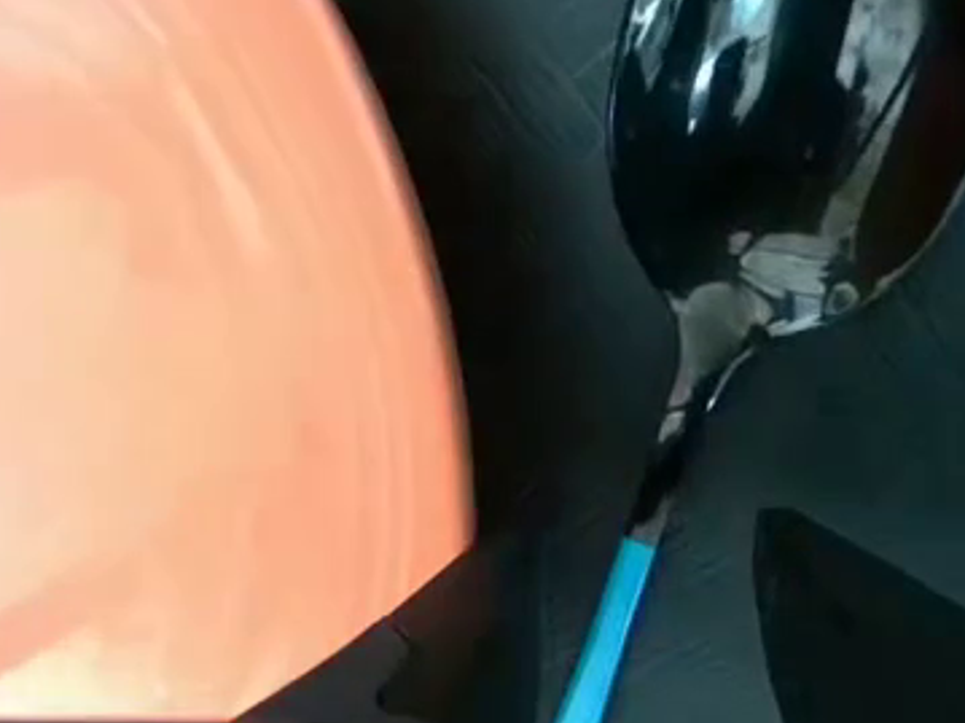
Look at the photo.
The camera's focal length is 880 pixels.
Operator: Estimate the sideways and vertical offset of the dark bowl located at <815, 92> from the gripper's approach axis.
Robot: right by 1.9 cm / up by 5.3 cm
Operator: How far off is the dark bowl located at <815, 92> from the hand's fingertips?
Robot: 5.8 cm
